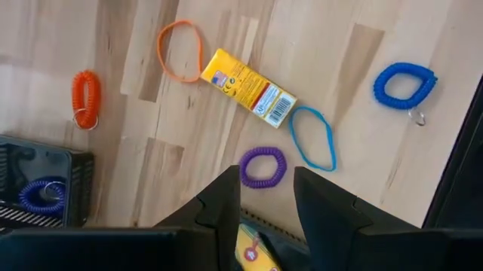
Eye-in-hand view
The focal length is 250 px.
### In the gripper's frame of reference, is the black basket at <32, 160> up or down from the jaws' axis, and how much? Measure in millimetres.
down: 70

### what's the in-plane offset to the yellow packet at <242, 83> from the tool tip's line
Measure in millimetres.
left: 11, up: 22

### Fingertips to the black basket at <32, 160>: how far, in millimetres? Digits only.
320

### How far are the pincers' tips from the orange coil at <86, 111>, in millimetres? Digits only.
249

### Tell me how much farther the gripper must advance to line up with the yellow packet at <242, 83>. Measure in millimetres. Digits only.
154

